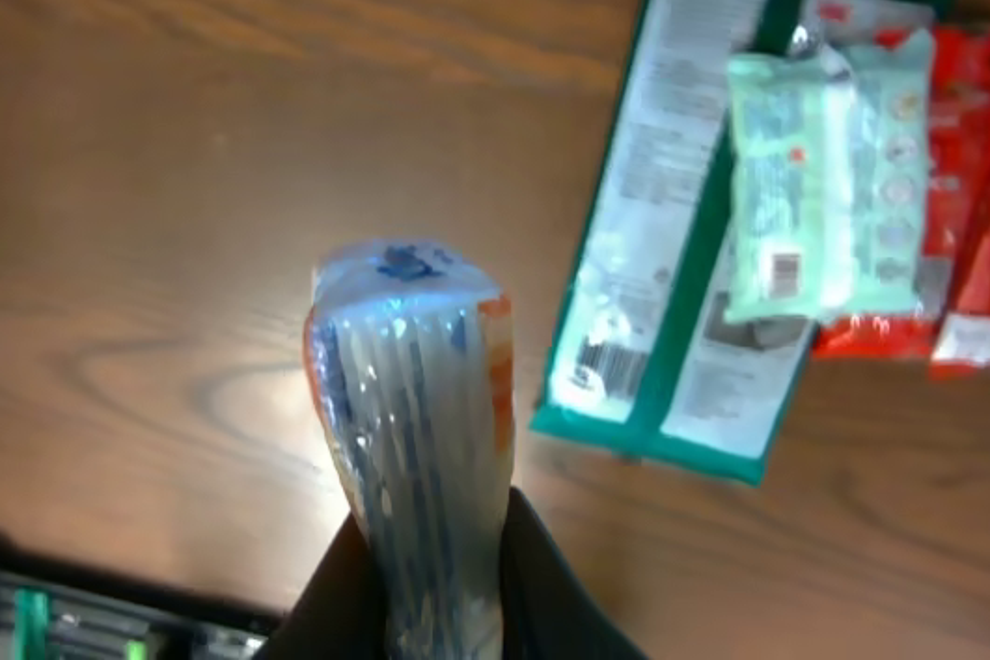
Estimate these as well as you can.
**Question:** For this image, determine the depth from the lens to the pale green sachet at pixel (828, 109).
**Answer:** In camera coordinates, the pale green sachet at pixel (828, 109) has a depth of 27.0 cm.

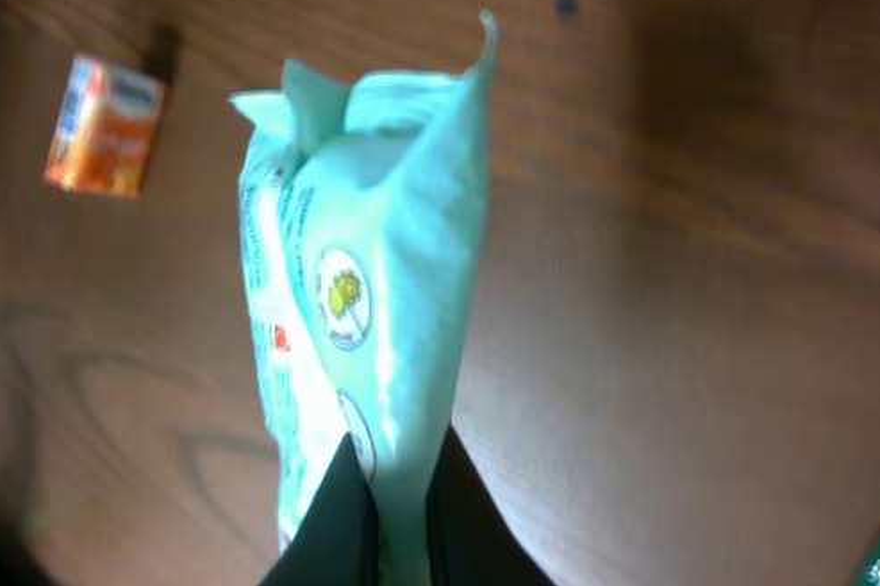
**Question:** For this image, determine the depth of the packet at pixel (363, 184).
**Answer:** In camera coordinates, the packet at pixel (363, 184) has a depth of 8.4 cm.

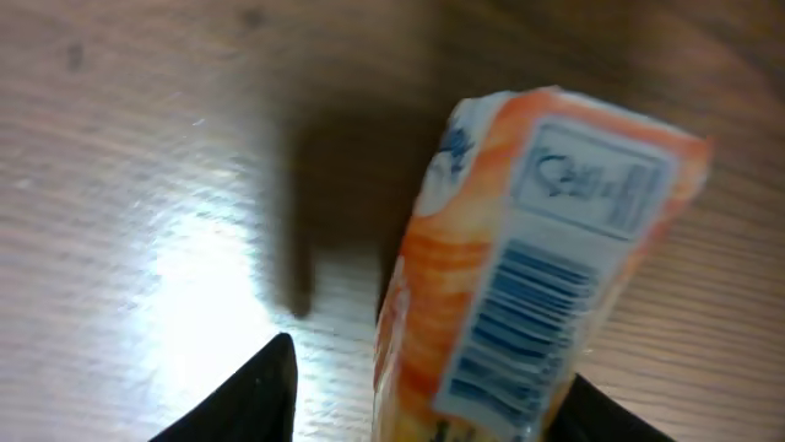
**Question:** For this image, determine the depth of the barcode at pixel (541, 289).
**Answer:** In camera coordinates, the barcode at pixel (541, 289) has a depth of 5.4 cm.

